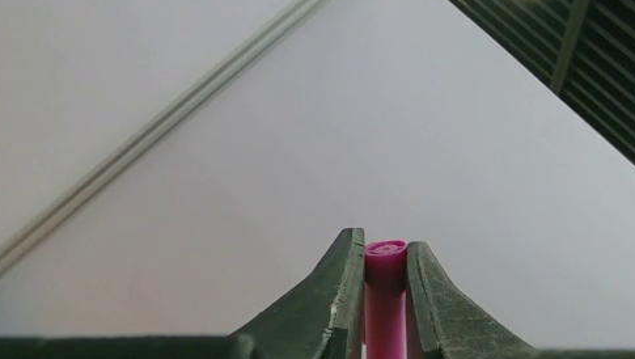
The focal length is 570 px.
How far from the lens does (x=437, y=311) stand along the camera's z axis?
9.2 cm

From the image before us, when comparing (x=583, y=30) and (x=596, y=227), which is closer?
(x=596, y=227)

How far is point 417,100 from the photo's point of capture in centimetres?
94.1

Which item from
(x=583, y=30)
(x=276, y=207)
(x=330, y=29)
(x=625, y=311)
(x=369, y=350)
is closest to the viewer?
(x=369, y=350)

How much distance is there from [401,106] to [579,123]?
0.953 ft

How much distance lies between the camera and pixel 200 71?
101.5cm

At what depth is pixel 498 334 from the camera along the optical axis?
0.269 feet

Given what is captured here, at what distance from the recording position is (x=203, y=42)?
3.183 feet

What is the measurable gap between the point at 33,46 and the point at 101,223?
1.129ft

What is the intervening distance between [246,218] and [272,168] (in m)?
0.093

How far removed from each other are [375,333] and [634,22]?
2880mm

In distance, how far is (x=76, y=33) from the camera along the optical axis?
80.0 centimetres

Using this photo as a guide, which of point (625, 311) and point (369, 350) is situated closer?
point (369, 350)

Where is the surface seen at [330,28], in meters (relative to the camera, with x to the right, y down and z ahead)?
(0.026, -0.272, 1.022)

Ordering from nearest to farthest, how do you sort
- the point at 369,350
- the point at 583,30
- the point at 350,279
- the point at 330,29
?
the point at 350,279
the point at 369,350
the point at 330,29
the point at 583,30

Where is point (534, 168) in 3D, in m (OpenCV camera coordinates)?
(0.343, -0.018, 0.857)

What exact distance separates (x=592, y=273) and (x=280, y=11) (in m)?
0.690

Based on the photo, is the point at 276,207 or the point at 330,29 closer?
the point at 276,207

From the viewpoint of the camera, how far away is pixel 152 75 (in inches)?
37.34

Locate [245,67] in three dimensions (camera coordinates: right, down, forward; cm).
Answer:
(-12.5, -20.0, 103.6)

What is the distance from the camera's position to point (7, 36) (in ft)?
2.435

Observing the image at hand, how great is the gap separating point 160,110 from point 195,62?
0.107 m

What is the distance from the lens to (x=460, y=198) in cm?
87.3
